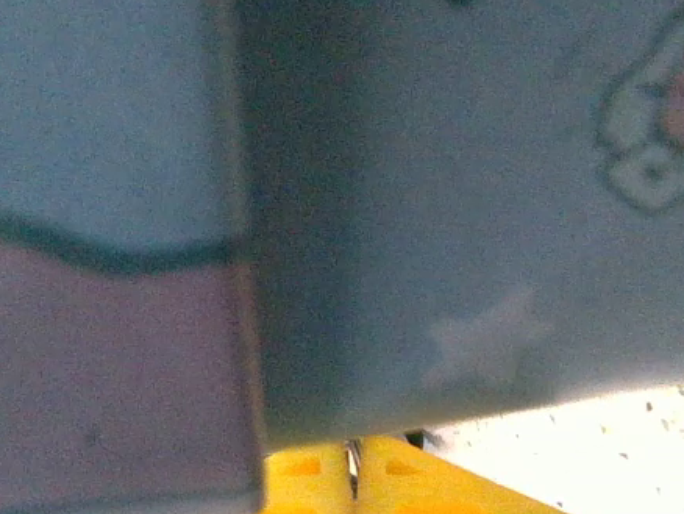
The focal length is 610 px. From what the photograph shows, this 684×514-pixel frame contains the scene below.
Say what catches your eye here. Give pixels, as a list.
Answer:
- key (353, 449)

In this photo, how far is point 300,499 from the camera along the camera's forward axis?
2.86 inches

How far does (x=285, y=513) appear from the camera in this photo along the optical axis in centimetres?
7.3

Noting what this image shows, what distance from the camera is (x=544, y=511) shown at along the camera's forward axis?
6.8 cm

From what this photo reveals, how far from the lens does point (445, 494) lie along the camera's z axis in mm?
73
